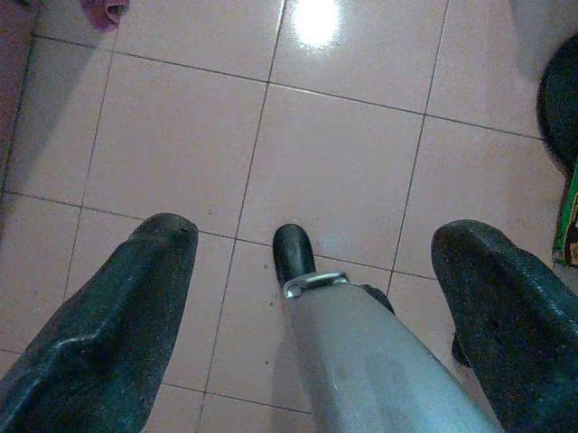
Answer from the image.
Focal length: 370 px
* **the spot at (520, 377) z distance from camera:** 3 inches
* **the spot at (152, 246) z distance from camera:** 3 inches
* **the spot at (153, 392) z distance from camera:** 3 inches
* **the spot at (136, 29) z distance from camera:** 25 inches
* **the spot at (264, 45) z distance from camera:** 25 inches
